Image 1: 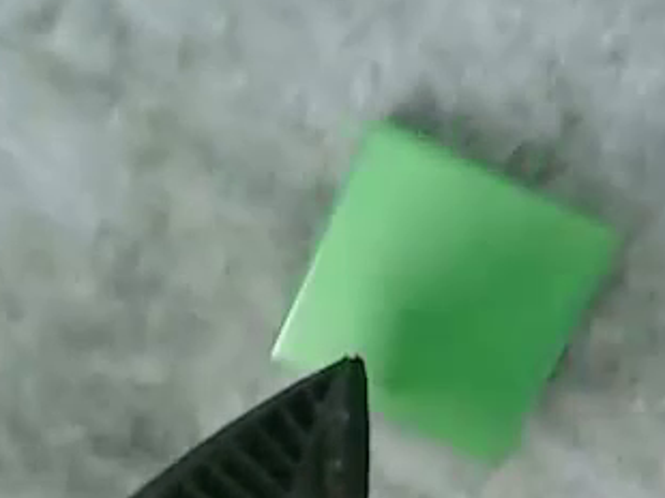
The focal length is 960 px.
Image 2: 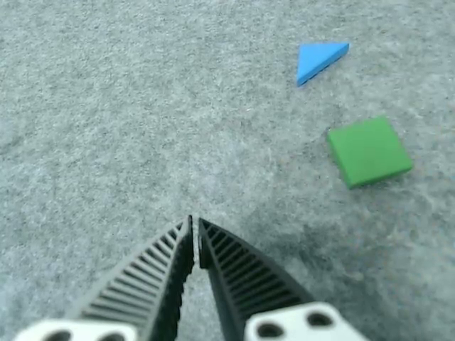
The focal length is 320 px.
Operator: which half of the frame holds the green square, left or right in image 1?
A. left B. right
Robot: B. right
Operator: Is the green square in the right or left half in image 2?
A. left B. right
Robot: B. right
